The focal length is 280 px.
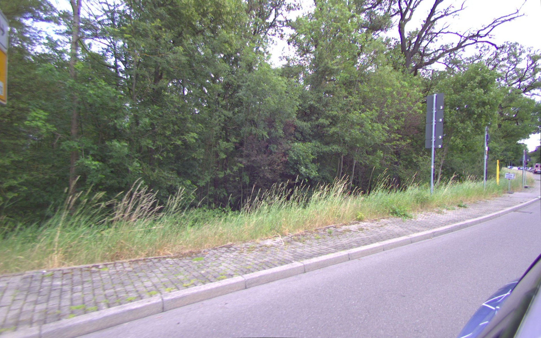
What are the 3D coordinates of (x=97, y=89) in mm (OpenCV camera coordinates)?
(-4953, -2156, 8195)

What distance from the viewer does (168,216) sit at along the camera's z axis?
1046 cm

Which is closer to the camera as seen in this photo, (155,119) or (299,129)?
(155,119)

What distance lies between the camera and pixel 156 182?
32.7 ft

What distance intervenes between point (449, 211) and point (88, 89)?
11.4 m

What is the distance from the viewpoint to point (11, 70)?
14.8 feet

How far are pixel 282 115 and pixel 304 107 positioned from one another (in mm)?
2887

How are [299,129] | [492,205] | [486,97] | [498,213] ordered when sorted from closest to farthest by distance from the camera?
[498,213]
[492,205]
[299,129]
[486,97]

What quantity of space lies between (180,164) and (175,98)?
10.3ft

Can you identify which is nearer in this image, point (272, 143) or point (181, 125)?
point (181, 125)

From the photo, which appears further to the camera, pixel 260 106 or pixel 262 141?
pixel 262 141

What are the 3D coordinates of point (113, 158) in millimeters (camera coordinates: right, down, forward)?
(-4571, -215, 8338)

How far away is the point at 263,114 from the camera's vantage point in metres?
14.4

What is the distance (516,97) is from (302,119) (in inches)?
1488

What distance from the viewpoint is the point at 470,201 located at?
1161cm

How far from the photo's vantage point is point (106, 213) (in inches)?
389

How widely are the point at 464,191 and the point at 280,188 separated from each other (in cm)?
827

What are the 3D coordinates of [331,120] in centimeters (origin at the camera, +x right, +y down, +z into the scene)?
(335, -228, 1457)

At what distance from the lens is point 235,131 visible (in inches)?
556

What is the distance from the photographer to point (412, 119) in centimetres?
1970

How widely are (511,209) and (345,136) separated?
685cm

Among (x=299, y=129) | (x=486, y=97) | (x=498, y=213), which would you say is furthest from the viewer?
(x=486, y=97)

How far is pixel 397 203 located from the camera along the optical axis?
8.71 m
